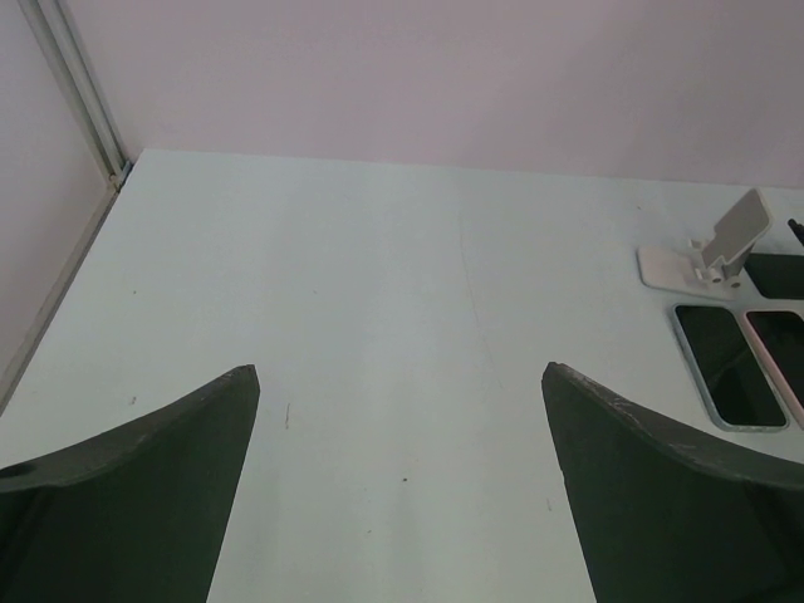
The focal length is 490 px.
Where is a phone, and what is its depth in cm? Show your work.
Position in the image: (741, 402)
Endpoints: (692, 305), (755, 430)
Size in the image = √((755 − 692)² + (430 − 305)²) = 140 px
Physical size ≈ 14.8 cm
Distance from the camera = focal length × physical size ÷ size in the image = 490 × 14.8 ÷ 140 = 51.8 cm
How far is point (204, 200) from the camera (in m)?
0.608
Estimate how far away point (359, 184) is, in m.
0.652
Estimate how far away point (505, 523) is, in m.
0.402
